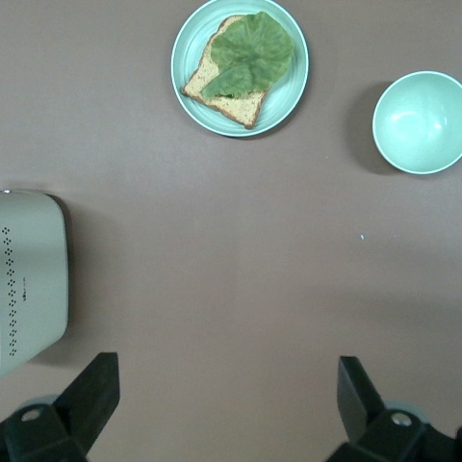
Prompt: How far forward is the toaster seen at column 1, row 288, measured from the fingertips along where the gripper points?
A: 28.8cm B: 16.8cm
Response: A

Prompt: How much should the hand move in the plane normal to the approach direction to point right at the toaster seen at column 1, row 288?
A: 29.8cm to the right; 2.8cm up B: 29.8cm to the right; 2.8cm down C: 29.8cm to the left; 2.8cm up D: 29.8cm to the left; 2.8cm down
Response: D

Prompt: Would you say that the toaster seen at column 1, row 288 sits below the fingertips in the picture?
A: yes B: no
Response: B

